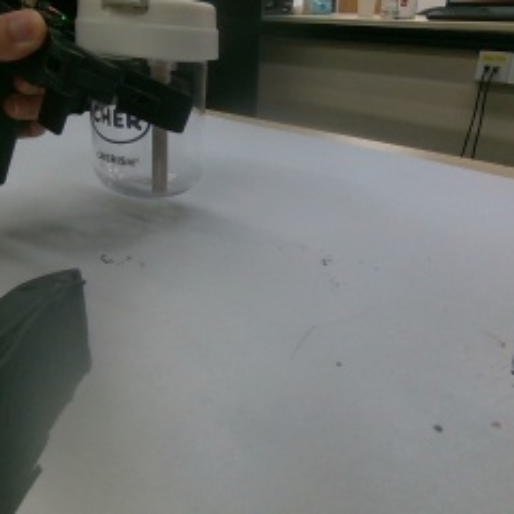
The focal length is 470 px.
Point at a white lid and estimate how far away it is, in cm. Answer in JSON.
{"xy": [170, 33], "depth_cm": 25.0}
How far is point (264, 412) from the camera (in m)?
0.179
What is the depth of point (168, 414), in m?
0.178
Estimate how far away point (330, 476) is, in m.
0.154
